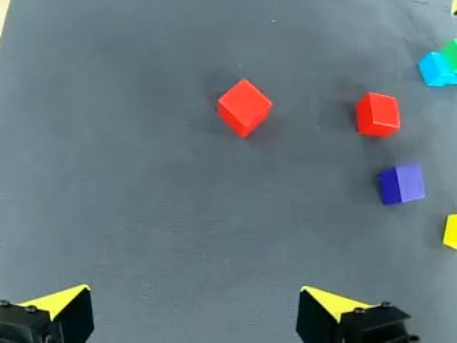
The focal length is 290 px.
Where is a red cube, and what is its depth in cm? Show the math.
Pixel: (242, 106)
Edges: (228, 91), (259, 122)
Apparent span = √((259 - 228)² + (122 - 91)²) = 44 px
True span ≈ 3.4 cm
Depth = focal length × true span / apparent span = 290 × 3.4 / 44 = 22.4 cm
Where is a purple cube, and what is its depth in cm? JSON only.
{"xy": [402, 183], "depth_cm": 18.9}
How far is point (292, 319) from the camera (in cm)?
20.9
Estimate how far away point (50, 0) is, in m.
0.279
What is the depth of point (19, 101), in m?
0.258
